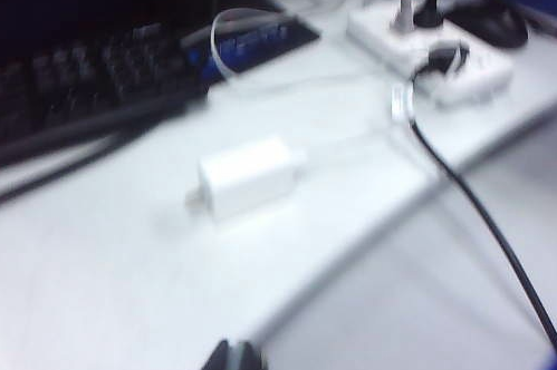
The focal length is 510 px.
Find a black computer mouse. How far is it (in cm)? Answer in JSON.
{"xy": [489, 20], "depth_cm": 59.6}
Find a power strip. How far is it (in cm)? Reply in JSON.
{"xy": [487, 72], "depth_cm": 51.0}
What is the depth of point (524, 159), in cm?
52.7
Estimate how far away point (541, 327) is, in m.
0.386
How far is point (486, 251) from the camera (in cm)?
43.9
